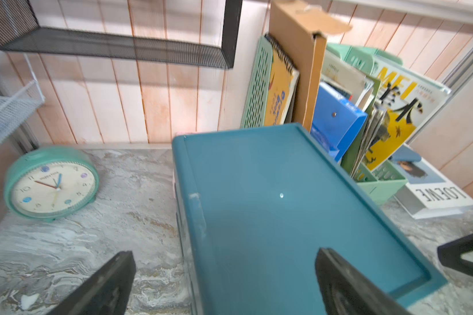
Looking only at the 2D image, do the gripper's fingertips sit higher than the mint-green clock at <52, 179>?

no

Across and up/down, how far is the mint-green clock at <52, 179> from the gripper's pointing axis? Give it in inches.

11.3 inches to the left, 4.1 inches down

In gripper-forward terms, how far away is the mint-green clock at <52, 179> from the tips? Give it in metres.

0.203 metres

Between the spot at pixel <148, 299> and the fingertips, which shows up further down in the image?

the spot at pixel <148, 299>

